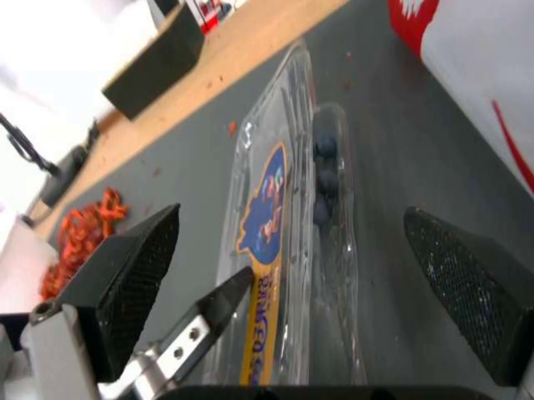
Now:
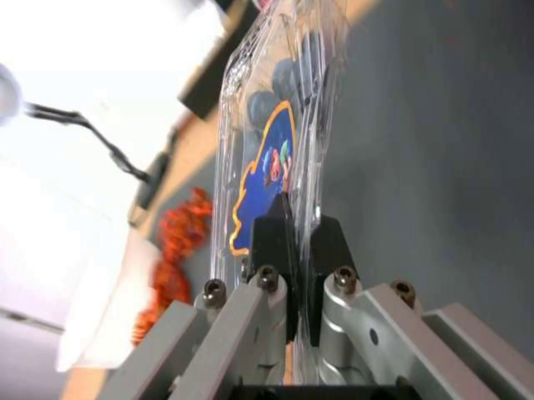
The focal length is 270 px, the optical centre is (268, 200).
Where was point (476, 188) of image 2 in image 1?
[350, 216]
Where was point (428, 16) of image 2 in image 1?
[333, 63]
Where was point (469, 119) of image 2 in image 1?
[352, 156]
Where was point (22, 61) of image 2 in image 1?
out of view
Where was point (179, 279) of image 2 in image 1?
hidden
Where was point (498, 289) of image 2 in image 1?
[355, 303]
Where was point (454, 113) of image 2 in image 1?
[342, 150]
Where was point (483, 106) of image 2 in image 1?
[363, 147]
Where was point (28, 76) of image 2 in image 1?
out of view
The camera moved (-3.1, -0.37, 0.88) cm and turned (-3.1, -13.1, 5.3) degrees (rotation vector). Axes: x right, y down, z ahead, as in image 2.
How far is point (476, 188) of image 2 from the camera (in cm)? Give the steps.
In image 1: (350, 216)
Lens distortion: small
With the camera's turn undone = (350, 216) rotated by (3.1, 13.1, -5.3) degrees = (424, 191)
Shift in x = 424 - 476 = -52 px
Pixels from centre = 424 - 268 = 156 px
Depth = (focal length × move right - pixels from centre × move ahead) / shift = (270 × (-3.1) - 156 × 0.88) / (-52) = (-837 - 137.28) / (-52) = -974.28 / (-52) = 18.7 cm
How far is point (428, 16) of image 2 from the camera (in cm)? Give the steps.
In image 1: (333, 63)
Lens distortion: small, but non-square pixels can throw off triangulation
Depth ≈ 26.8 cm
